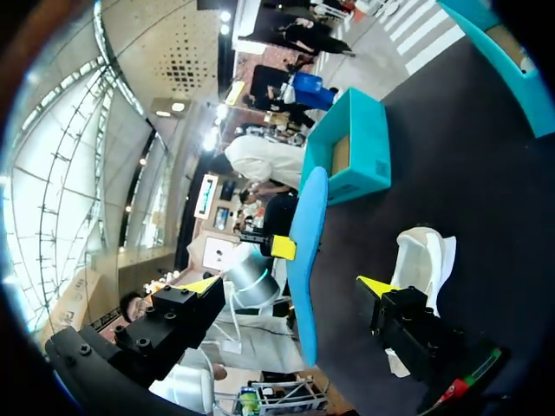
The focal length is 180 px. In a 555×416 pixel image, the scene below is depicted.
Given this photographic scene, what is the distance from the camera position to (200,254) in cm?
636.9

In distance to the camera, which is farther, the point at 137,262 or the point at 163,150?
the point at 163,150

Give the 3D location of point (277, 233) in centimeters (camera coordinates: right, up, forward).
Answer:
(-2.2, -3.4, 30.9)

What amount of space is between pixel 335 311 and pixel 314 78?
3326 mm

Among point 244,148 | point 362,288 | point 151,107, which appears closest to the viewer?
point 362,288

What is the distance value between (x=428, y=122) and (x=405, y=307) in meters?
0.452

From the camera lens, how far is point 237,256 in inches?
17.64

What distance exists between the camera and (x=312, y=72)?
4.864 meters

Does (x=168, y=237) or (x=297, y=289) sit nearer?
(x=297, y=289)

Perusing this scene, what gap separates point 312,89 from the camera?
254.0cm

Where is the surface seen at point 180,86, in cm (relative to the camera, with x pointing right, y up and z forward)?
(-388.5, 453.7, 445.6)

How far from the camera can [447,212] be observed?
25.5 centimetres

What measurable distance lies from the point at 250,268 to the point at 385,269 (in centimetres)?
33.3

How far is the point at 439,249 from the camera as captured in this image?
0.686 feet

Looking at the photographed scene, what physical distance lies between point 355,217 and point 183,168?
7.066 metres

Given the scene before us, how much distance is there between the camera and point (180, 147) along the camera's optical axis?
555.4cm

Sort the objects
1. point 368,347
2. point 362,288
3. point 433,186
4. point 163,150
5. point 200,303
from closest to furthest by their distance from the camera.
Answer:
point 200,303 → point 362,288 → point 433,186 → point 368,347 → point 163,150

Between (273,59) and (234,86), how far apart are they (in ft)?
5.752

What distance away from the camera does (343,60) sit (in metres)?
2.639

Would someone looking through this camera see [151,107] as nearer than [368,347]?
No

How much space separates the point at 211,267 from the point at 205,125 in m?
5.299

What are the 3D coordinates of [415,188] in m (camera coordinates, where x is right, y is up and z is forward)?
(0.289, 0.057, 0.345)

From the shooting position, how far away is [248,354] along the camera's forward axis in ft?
2.319
